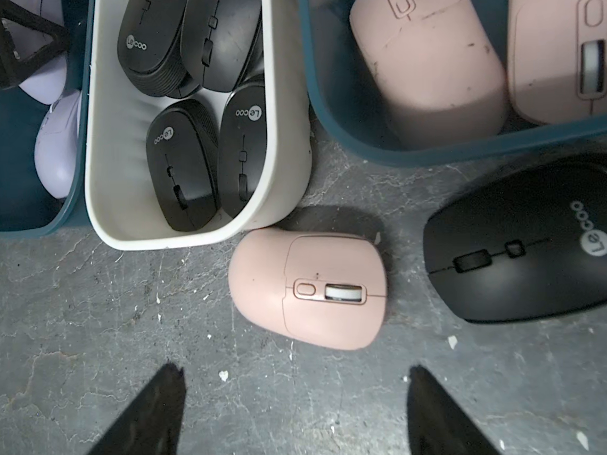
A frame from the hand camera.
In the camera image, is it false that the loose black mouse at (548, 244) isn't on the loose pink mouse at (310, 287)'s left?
no
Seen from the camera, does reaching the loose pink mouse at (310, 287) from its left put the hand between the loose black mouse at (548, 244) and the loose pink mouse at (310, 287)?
no
